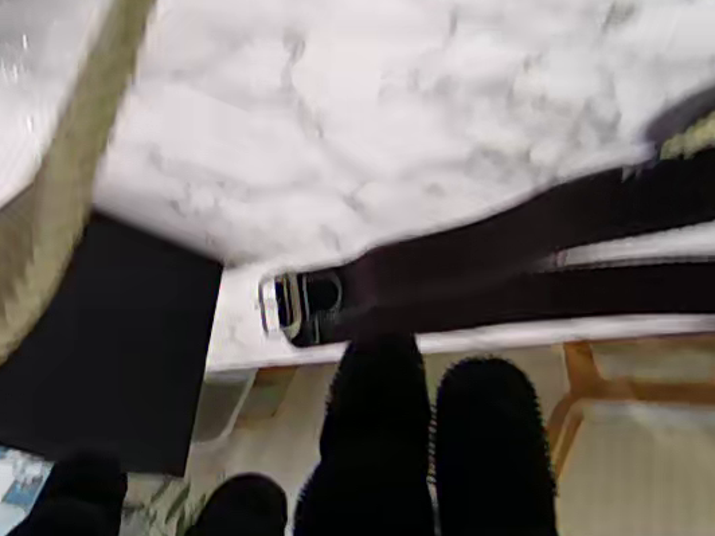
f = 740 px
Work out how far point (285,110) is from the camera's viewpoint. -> 0.313 m
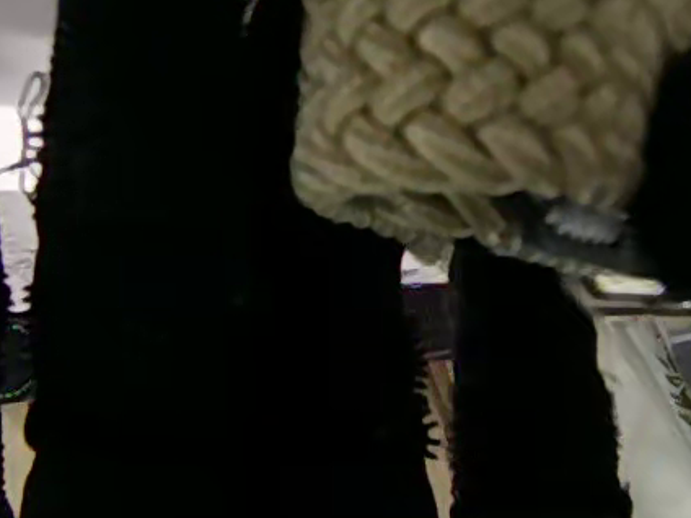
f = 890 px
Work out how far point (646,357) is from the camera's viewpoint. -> 1.387 m
